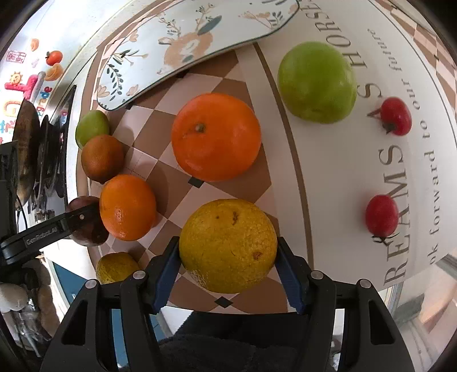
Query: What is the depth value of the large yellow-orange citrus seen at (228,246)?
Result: 8 centimetres
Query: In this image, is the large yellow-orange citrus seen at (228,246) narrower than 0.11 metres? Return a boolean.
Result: True
